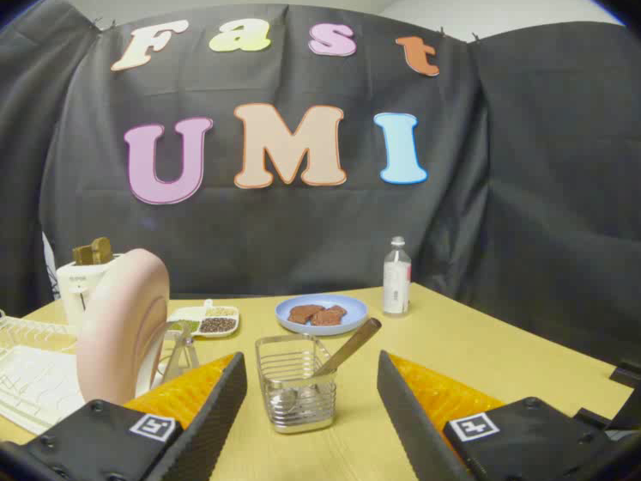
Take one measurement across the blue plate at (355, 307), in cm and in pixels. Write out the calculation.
Real span ≈ 20.3 cm
Edges: (276, 315), (366, 315)
Span in pixels = 366 - 276 = 90 px
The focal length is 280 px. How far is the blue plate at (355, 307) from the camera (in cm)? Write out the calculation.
Distance from the camera = focal length · real span / span in pixels = 280 · 20.3 / 90 = 63.2 cm
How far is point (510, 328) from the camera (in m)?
0.50
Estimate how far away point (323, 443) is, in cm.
22.2
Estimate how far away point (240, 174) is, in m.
0.85
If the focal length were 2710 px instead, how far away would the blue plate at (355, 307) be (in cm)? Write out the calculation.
Distance from the camera = focal length · real span / span in pixels = 2710 · 20.3 / 90 = 611.3 cm
